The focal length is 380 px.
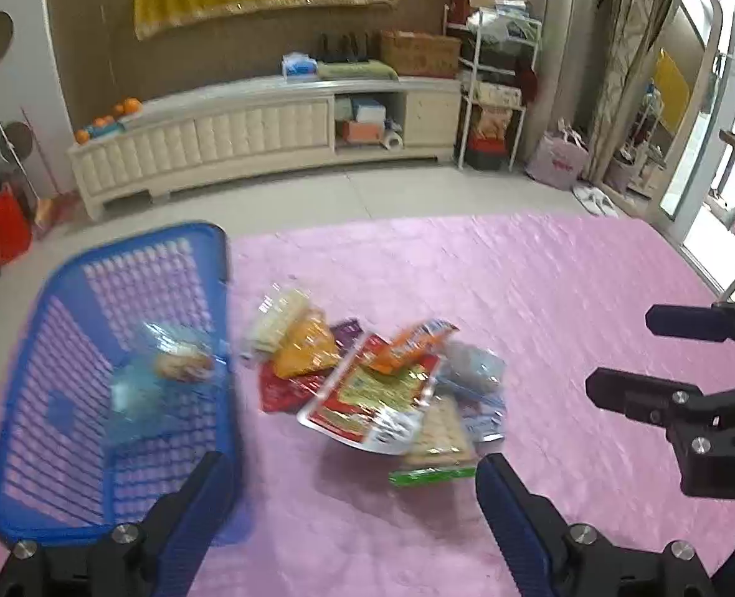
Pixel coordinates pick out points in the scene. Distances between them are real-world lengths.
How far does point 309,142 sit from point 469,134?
0.718 metres

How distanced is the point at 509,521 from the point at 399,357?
20.7 cm

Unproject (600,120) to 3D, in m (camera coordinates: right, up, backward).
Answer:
(1.179, 0.956, -1.536)

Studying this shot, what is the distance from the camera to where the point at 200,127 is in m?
1.257

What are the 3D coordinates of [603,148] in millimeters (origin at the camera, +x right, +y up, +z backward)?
(1224, 831, -1615)

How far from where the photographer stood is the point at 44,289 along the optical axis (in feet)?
0.720

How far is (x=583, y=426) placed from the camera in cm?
27.6

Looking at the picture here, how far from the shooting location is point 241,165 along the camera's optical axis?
1.415 meters

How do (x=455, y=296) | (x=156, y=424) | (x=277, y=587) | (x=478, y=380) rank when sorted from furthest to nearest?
(x=455, y=296), (x=478, y=380), (x=156, y=424), (x=277, y=587)

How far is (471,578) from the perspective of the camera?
18.9 cm

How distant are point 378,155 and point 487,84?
1.920 feet

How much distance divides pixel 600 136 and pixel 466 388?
1.947m

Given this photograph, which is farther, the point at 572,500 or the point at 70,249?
the point at 70,249

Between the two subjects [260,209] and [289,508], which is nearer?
[289,508]

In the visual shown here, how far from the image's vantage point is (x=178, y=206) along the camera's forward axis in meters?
1.357

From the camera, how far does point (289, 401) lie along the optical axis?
0.922ft

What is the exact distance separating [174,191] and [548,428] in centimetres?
163.3

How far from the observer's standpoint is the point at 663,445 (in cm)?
25.8

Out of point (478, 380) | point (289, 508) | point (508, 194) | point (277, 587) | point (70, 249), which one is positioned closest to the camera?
point (277, 587)

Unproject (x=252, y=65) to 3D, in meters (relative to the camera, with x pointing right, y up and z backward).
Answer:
(-0.494, 1.076, -1.442)

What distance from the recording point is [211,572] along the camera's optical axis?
18.1 cm

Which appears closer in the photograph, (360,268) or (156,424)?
(156,424)

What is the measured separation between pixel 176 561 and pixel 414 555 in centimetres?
19.1
